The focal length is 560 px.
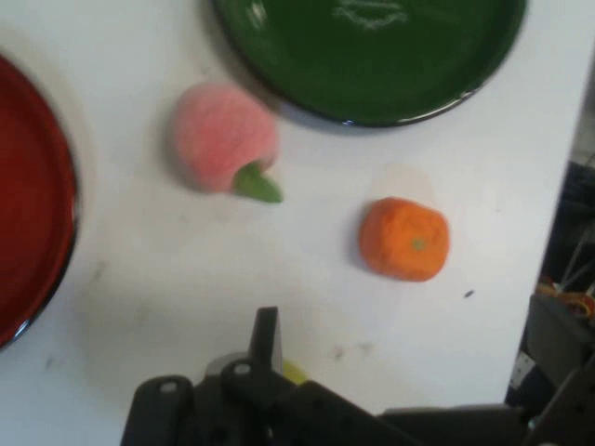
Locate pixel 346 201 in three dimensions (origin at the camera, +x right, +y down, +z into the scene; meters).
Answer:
(0.035, -0.016, 0.413)

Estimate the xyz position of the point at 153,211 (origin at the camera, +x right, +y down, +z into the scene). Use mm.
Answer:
(-103, -8, 403)

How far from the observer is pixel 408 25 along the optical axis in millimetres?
418

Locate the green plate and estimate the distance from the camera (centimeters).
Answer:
(372, 65), 41.4 centimeters

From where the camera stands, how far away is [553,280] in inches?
31.13

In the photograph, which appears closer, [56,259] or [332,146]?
[56,259]

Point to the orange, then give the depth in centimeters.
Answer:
(404, 238), 35.9 centimeters

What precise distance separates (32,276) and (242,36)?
219 mm

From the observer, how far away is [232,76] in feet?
1.347

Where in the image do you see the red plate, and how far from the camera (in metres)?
(28, 203), 0.393 metres

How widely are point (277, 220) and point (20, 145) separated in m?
0.184

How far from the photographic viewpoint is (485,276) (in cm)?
41.8

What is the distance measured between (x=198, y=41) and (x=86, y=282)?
0.190 metres

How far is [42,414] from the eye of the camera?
0.394m

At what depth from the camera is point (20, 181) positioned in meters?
0.393

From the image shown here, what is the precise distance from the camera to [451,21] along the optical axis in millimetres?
418

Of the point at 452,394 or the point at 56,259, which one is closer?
the point at 56,259

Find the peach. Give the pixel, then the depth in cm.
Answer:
[224, 138], 34.7 cm

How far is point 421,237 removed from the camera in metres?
0.362

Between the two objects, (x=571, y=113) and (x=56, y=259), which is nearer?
(x=56, y=259)

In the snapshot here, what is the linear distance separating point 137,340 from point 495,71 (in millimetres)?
317
